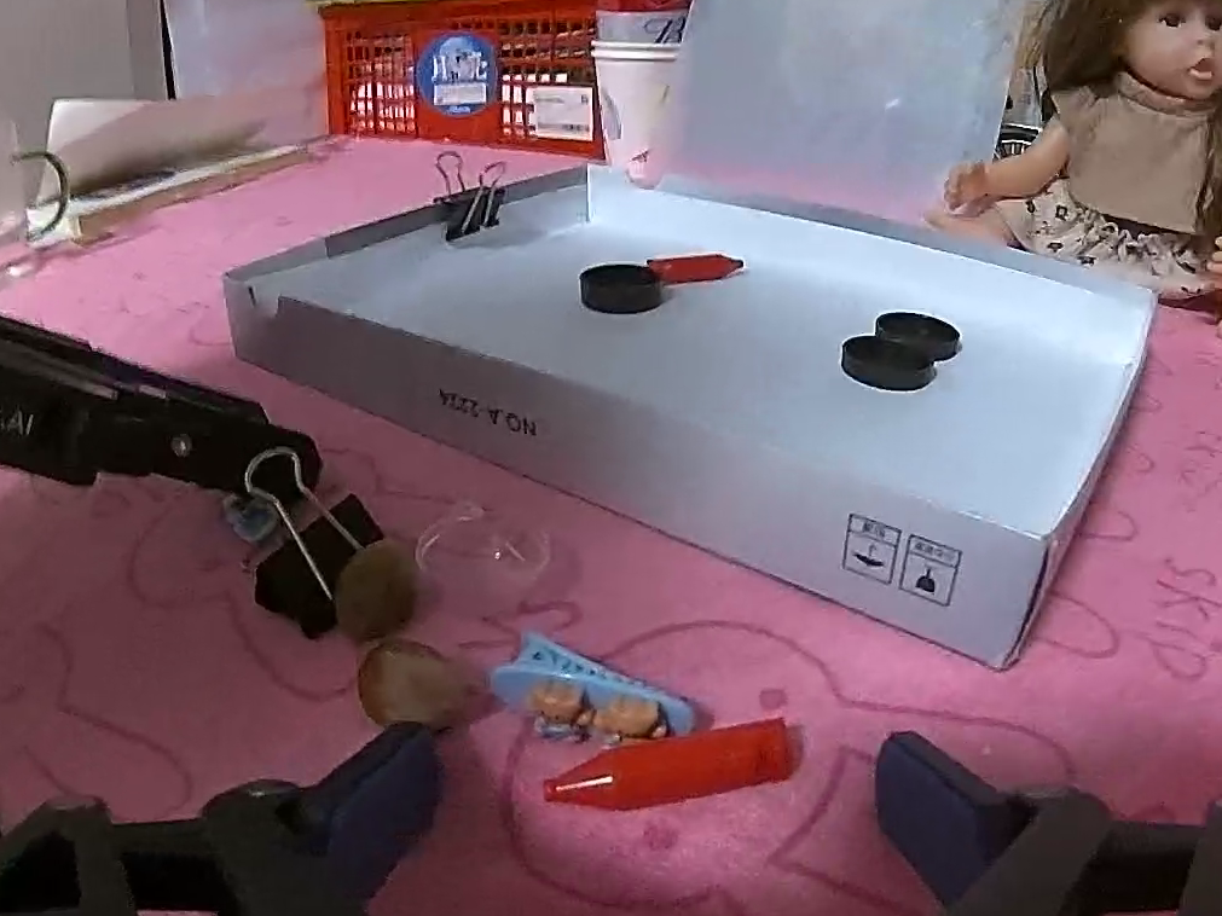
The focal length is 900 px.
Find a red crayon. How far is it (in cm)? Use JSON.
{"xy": [643, 774], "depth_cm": 15.7}
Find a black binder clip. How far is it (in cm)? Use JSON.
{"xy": [475, 207], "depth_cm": 40.0}
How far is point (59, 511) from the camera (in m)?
0.23
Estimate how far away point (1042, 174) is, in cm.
46.7
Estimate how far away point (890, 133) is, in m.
0.51
